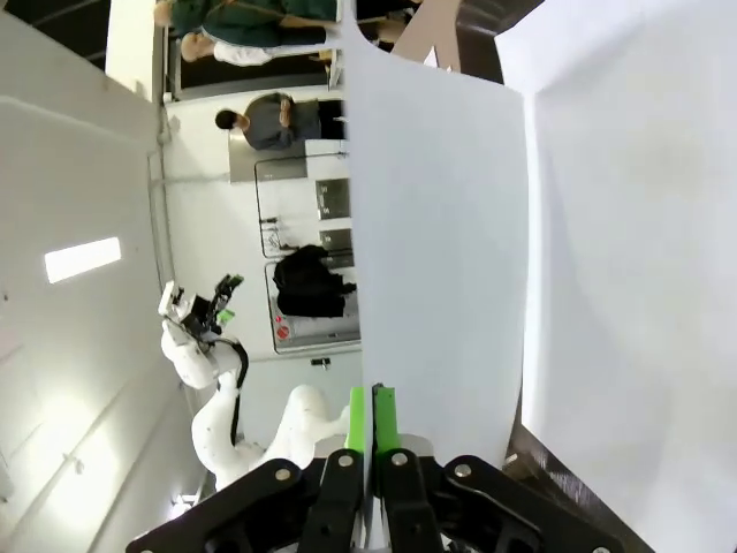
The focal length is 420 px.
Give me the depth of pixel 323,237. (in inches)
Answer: 177.8 in
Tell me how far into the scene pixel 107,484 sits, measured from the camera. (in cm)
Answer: 229.2 cm
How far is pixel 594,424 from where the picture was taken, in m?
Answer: 0.208 m
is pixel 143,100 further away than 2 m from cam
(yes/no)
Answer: yes
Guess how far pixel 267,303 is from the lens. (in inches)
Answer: 181.7 in
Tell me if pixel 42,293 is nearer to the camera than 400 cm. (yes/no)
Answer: yes
